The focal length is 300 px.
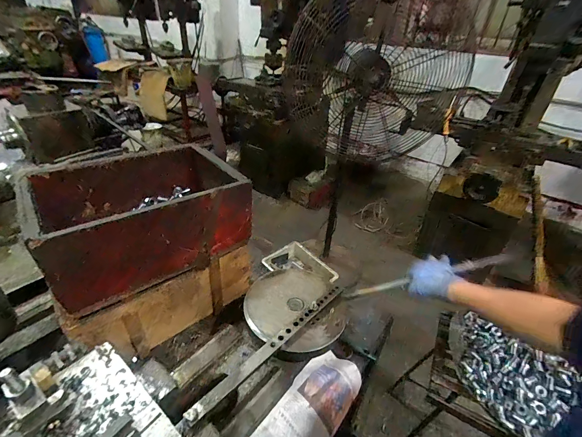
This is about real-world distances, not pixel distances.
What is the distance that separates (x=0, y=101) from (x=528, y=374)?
3091 millimetres

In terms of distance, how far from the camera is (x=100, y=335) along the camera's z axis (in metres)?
0.512

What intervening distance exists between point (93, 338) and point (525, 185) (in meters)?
1.929

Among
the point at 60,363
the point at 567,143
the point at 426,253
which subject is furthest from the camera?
the point at 426,253

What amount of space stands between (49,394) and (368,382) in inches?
49.23

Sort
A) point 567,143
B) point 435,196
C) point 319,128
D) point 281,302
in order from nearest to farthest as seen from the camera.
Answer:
point 281,302
point 567,143
point 435,196
point 319,128

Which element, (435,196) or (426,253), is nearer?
(435,196)

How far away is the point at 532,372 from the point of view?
2.019ft

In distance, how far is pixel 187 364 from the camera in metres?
0.482

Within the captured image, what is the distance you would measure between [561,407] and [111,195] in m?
0.996

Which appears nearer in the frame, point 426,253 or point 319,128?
point 426,253

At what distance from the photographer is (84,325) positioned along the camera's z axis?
0.488m

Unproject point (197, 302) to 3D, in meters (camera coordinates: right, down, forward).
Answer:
(-0.202, 0.181, 0.647)

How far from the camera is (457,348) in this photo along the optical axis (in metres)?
0.733

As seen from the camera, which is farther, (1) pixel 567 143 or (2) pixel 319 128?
(2) pixel 319 128

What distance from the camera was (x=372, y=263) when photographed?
2.028m

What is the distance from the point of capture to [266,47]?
7.302ft

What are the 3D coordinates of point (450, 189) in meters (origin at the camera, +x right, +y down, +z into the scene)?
(0.992, -0.178, 1.866)

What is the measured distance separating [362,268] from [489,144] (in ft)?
3.344

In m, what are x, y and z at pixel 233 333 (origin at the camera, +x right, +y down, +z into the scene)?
(-0.103, 0.205, 0.531)

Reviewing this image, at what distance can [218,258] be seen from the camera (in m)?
0.623

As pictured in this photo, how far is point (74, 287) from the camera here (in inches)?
17.83

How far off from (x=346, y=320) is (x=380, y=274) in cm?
144.7
